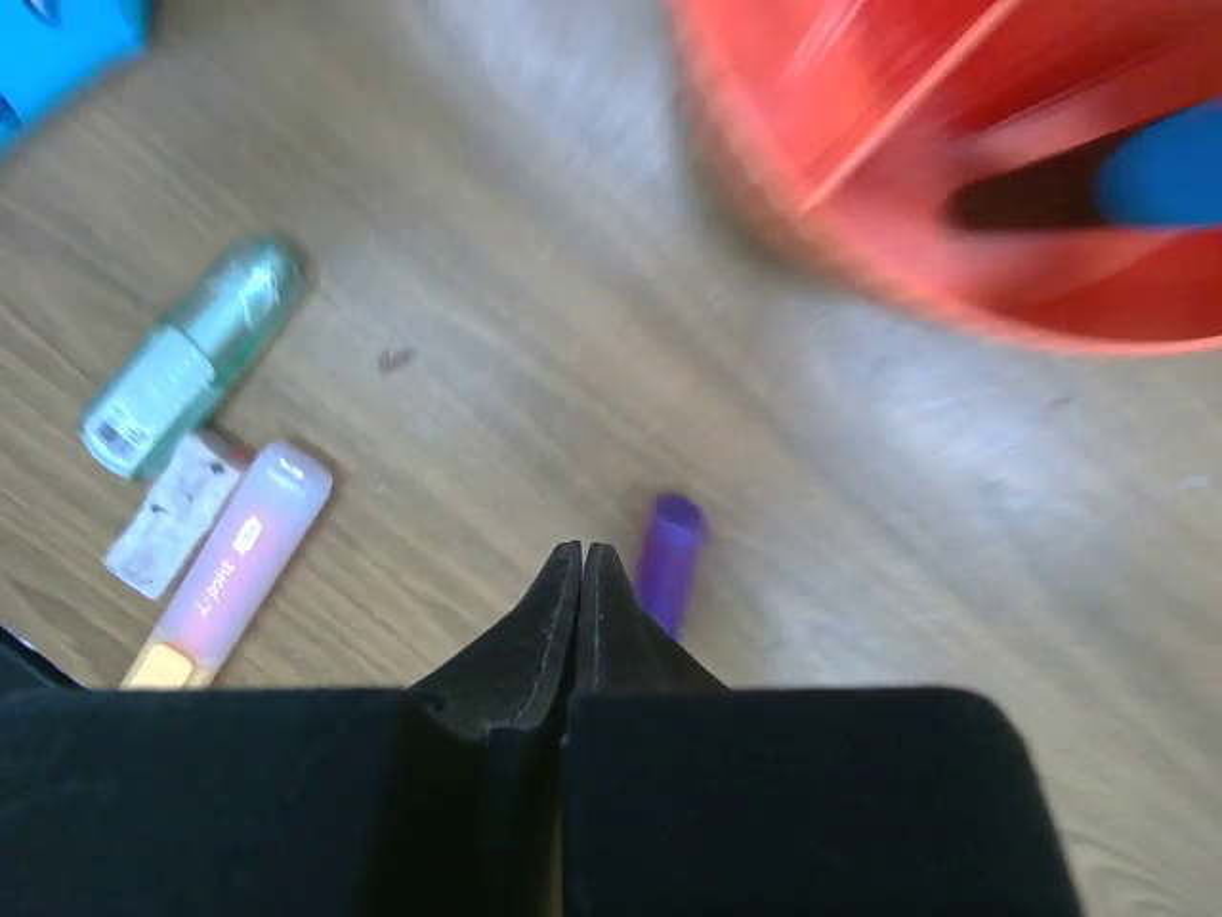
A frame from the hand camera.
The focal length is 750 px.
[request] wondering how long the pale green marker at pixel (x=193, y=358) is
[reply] Roughly 8.5 centimetres.
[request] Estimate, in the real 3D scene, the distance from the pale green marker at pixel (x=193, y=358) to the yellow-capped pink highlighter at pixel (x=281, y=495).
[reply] Roughly 4.6 centimetres.
